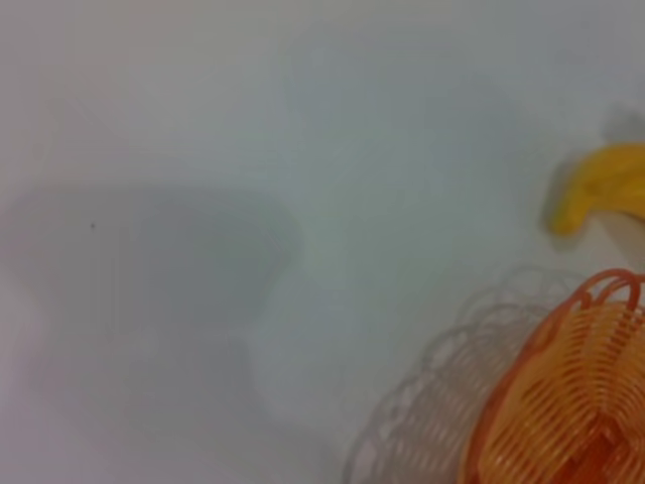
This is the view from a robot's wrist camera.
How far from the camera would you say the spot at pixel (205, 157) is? roughly 252 mm
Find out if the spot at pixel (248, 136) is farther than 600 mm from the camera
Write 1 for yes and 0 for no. 0
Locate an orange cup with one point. not in frame
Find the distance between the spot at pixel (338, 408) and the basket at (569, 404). roughly 96 mm
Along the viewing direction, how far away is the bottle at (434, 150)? no bottle visible
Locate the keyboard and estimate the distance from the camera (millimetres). not in the image
